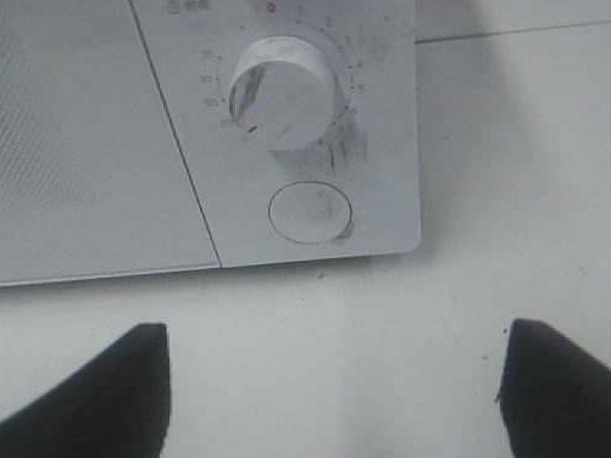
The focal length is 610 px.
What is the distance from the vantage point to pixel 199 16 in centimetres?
20.7

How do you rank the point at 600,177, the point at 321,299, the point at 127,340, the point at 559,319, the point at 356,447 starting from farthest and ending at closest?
the point at 600,177, the point at 321,299, the point at 559,319, the point at 356,447, the point at 127,340

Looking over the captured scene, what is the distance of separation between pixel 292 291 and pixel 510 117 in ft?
0.63

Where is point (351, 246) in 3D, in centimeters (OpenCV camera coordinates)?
(2.1, 0.8, 27.6)

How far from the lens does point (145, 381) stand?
107 mm

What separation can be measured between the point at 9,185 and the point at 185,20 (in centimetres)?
11.3

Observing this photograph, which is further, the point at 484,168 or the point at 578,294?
the point at 484,168

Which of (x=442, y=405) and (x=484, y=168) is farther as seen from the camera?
(x=484, y=168)

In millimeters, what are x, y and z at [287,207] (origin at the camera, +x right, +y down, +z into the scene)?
(-8, -9, 261)

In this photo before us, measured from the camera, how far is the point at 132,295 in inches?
12.12

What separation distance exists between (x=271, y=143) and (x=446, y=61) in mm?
274

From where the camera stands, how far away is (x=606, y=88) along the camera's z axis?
1.286ft

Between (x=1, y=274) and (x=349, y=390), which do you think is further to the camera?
(x=1, y=274)

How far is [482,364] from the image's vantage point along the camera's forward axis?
0.813 ft

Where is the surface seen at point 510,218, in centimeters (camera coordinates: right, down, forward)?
(10.6, -0.5, 31.1)

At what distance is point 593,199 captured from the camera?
1.027ft

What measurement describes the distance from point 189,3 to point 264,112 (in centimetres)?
4.3

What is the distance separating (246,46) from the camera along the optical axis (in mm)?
213

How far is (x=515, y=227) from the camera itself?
0.30 metres

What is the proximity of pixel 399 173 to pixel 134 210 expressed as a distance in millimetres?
116

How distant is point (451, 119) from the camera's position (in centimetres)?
38.8

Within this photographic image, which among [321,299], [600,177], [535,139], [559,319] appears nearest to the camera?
[559,319]

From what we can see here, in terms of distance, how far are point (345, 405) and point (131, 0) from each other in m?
0.17
